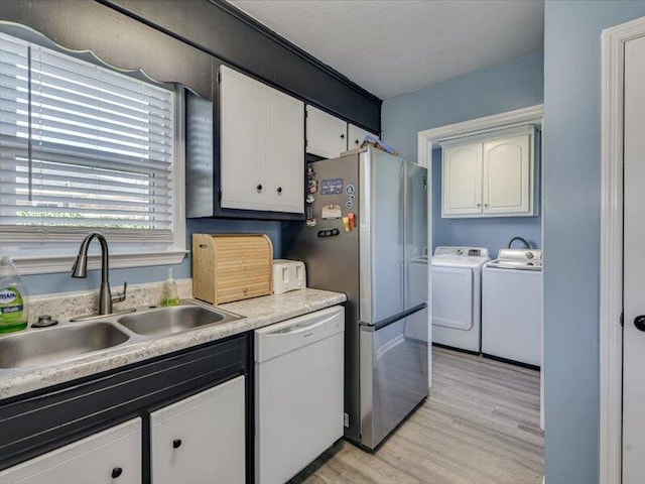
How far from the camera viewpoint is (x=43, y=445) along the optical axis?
0.92 m

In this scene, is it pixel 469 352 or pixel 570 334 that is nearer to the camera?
pixel 570 334

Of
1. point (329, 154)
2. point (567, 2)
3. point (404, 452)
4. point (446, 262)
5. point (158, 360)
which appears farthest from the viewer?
point (446, 262)

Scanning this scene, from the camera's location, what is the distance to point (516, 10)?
6.03ft

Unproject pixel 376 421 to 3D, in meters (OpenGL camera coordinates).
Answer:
(0.32, -1.08, -1.94)

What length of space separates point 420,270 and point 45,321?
216cm

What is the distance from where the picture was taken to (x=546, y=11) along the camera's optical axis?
144cm

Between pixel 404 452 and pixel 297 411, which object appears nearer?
pixel 297 411

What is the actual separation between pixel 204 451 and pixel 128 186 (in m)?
1.32

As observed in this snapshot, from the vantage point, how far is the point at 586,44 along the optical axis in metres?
1.37

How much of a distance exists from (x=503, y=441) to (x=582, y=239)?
56.1 inches

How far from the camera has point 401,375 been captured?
218 centimetres

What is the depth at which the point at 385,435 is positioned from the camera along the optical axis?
6.62 feet

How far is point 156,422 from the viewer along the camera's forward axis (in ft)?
3.73

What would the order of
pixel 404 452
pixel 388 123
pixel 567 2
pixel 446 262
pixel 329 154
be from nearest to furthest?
pixel 567 2, pixel 404 452, pixel 329 154, pixel 388 123, pixel 446 262

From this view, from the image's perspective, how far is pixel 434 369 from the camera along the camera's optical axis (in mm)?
3117

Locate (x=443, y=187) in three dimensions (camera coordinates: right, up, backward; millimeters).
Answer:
(1493, 675, -3971)

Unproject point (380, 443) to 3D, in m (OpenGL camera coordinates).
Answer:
(0.36, -1.25, -2.01)

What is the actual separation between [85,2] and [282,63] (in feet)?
3.49

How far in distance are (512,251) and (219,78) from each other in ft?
10.7

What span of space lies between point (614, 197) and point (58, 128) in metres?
2.41

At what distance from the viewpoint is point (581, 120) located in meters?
1.38

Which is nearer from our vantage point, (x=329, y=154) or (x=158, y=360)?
(x=158, y=360)
